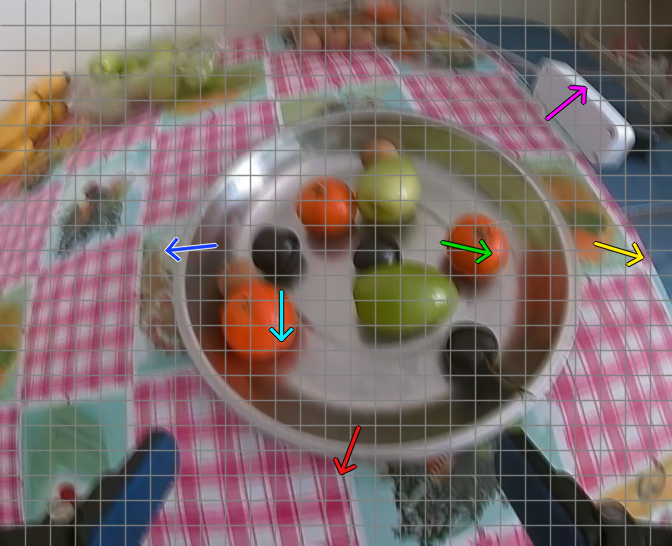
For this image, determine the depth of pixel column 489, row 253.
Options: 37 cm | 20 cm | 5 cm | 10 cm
20 cm
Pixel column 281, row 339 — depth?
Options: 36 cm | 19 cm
19 cm
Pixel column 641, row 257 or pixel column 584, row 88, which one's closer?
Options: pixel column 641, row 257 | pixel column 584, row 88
pixel column 641, row 257
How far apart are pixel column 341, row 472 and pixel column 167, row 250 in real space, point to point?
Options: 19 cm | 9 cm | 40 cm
19 cm
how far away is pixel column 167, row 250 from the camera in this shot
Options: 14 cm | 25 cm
25 cm
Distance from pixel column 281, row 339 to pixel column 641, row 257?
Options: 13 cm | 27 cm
27 cm
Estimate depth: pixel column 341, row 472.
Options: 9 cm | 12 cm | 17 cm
17 cm
